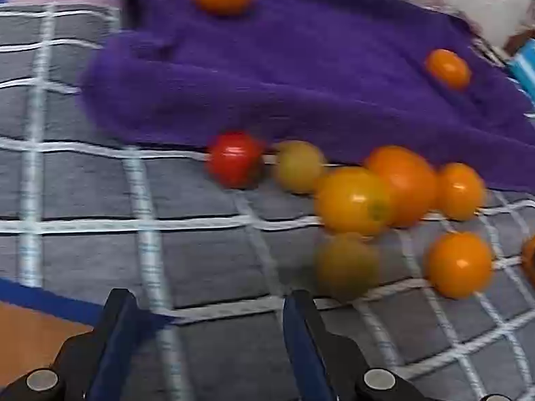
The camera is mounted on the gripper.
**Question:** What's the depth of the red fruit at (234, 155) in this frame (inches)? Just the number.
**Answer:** 7

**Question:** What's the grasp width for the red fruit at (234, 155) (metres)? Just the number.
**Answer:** 0.02

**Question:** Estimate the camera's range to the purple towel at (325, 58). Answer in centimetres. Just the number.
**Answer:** 27

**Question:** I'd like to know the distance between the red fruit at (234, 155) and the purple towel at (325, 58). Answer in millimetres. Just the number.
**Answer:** 150

